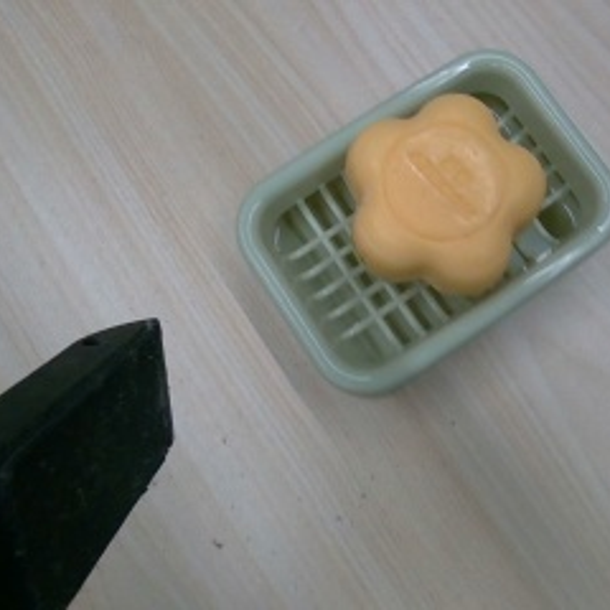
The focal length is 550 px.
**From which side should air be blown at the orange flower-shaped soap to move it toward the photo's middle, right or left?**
Right.

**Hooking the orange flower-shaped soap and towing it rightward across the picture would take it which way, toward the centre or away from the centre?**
Away from the centre.

